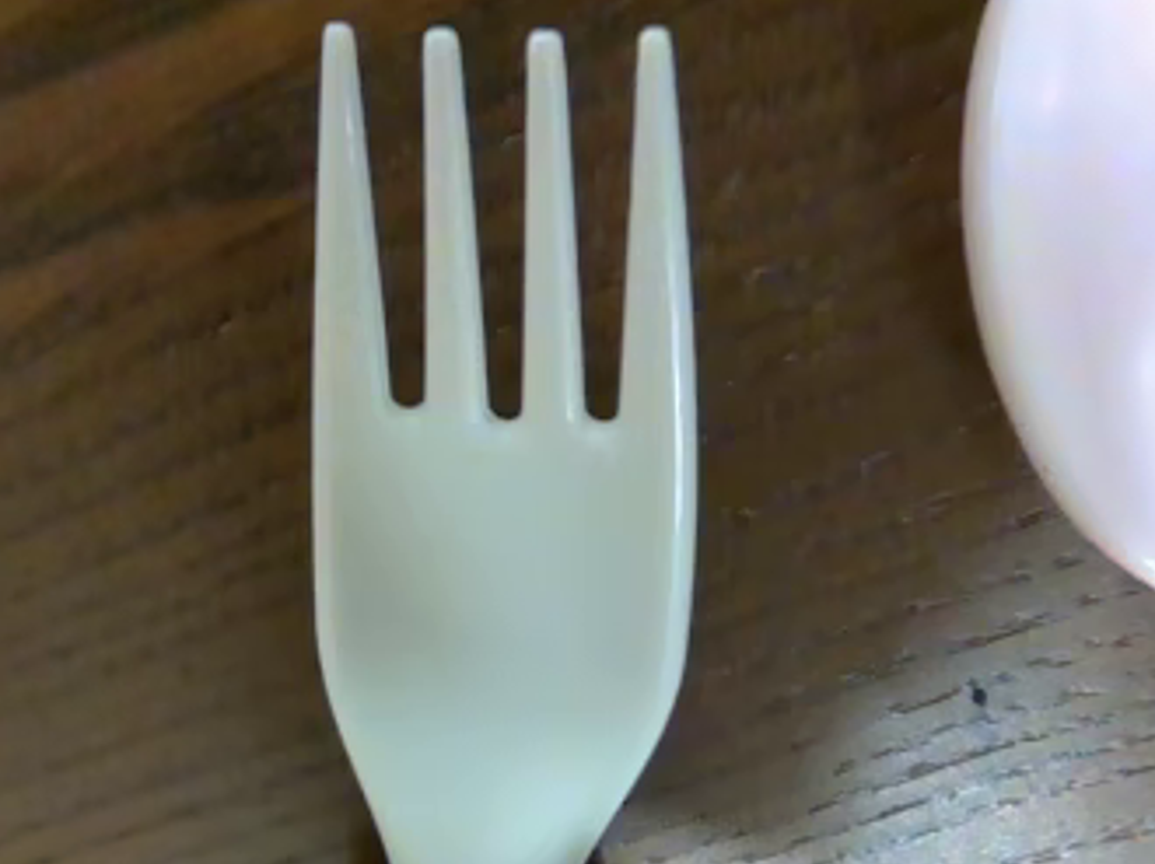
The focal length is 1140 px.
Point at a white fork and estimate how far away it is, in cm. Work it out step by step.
Location: (505, 526)
Edges: (316, 599), (687, 599)
Size in pixels = 687 − 316 = 371 px
Physical size ≈ 2.7 cm
Distance = focal length × physical size / size in pixels = 1140 × 2.7 / 371 = 8.3 cm
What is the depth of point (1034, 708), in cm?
8.4
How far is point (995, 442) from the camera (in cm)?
7.7
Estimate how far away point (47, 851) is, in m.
0.097
